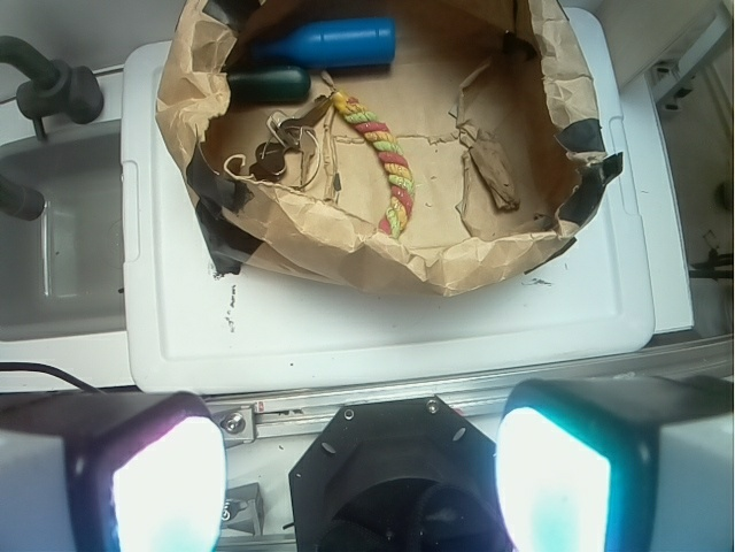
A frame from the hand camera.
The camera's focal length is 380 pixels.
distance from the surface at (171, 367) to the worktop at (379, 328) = 6.4 inches
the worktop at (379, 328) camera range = 11.4 inches
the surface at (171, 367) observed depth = 11.3 inches
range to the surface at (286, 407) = 11.2 inches
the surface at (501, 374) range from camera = 11.3 inches
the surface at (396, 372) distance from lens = 11.3 inches
